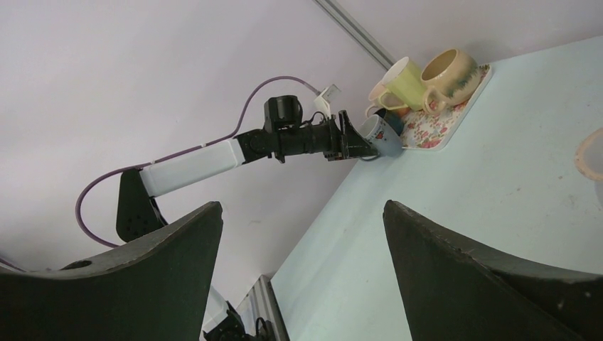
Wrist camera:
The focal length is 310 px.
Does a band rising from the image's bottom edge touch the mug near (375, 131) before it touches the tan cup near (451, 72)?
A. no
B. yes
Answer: B
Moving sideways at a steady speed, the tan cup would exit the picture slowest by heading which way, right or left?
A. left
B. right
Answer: A
